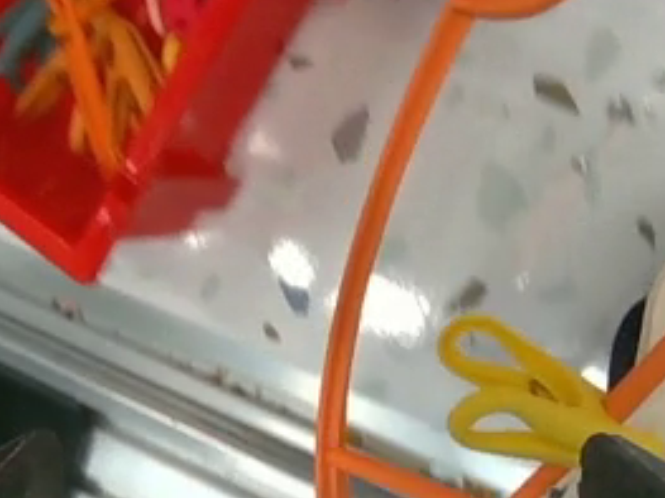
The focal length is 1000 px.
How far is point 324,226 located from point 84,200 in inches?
3.44

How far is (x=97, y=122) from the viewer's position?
37.2 centimetres

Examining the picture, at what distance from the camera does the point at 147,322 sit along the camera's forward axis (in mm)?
400

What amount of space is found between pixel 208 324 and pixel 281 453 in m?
0.058

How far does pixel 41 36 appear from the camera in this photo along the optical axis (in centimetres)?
38.2

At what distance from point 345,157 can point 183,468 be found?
0.462 ft

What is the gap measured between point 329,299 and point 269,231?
35mm

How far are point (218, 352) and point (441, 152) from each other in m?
0.116

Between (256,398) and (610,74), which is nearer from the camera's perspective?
(610,74)

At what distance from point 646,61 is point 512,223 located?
0.225 ft

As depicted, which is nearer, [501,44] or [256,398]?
[501,44]

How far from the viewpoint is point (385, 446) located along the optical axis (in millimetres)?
372

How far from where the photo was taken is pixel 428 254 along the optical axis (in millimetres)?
361

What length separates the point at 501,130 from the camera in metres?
0.350

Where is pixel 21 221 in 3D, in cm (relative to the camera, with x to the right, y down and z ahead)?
(-9.9, -0.9, 31.9)

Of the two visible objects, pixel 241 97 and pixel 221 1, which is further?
pixel 241 97

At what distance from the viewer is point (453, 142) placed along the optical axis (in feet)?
1.167

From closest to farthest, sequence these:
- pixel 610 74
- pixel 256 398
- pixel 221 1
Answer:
pixel 221 1 < pixel 610 74 < pixel 256 398

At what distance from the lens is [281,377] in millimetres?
382

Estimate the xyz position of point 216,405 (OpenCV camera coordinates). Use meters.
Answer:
(-0.046, 0.063, 0.393)

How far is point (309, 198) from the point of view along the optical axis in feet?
1.227

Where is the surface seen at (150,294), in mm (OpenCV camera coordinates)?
(-73, 19, 398)

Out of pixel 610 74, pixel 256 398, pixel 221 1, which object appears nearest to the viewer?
pixel 221 1
